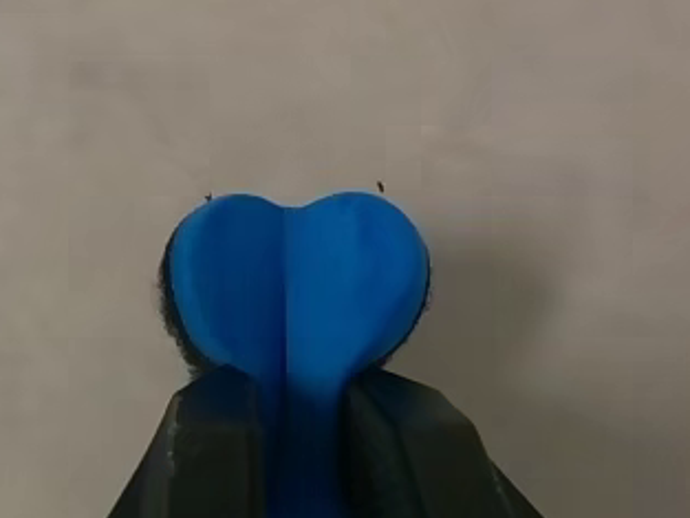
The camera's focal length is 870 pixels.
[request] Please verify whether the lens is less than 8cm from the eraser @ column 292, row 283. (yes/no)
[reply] no
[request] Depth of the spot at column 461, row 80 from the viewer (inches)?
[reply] roughly 6.0in
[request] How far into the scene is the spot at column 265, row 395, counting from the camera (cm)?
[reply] roughly 9.6cm
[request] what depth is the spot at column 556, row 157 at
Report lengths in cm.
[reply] roughly 14.9cm
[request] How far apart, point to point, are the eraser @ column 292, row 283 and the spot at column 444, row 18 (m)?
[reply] roughly 0.073m
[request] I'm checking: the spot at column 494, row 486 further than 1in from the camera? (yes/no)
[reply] yes
